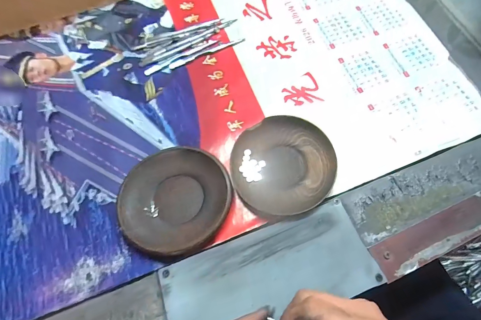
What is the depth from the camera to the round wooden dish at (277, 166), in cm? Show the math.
Edges: (229, 166), (337, 166)
Real size parallel to the image plane ≈ 12.3 cm
Size in pixels = 337 - 229 = 108 px
Focal length ≈ 290 px
Distance = focal length · real size / size in pixels = 290 · 12.3 / 108 = 33.0 cm
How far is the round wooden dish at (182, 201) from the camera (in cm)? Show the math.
Edges: (116, 199), (232, 199)
Real size parallel to the image plane ≈ 12.2 cm
Size in pixels = 232 - 116 = 116 px
Distance = focal length · real size / size in pixels = 290 · 12.2 / 116 = 30.5 cm
